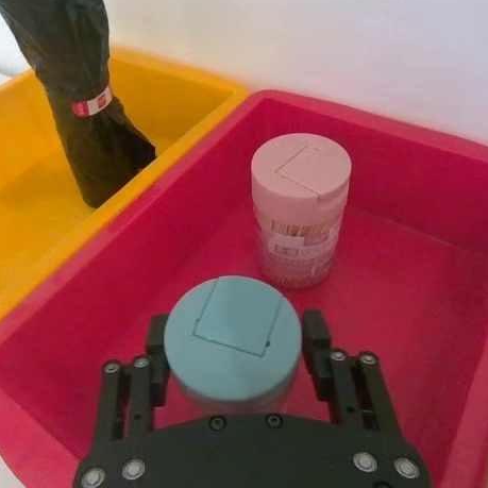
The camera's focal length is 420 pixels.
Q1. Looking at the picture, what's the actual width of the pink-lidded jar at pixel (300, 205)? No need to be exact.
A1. Measured across, the pink-lidded jar at pixel (300, 205) comes to 5 cm.

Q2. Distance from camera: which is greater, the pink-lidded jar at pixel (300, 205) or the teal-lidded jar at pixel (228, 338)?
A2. Of the pink-lidded jar at pixel (300, 205) and the teal-lidded jar at pixel (228, 338), the more remote from the camera is the pink-lidded jar.

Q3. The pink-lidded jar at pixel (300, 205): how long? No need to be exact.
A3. The longest visible dimension of the pink-lidded jar at pixel (300, 205) is 9 cm.

